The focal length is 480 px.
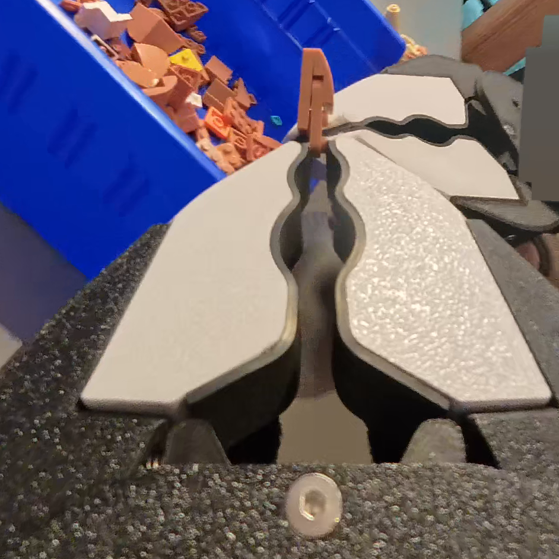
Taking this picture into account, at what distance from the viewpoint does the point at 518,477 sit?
0.056m

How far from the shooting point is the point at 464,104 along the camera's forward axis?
19.0 cm

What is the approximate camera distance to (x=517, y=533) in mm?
52

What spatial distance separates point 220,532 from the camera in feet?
0.180

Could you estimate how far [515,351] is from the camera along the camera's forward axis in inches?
2.80

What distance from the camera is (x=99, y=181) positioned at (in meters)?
0.153

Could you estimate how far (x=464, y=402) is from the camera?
6.6 centimetres
